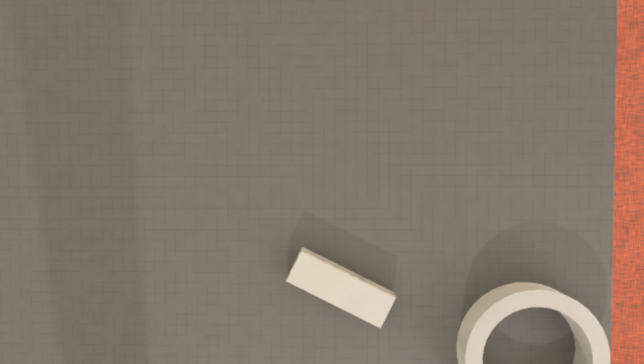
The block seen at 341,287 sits 12.9 inches from the camera.
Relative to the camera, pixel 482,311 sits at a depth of 12.5 inches.
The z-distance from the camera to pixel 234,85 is 13.6 inches.
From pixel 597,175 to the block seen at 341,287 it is 8.1 inches.
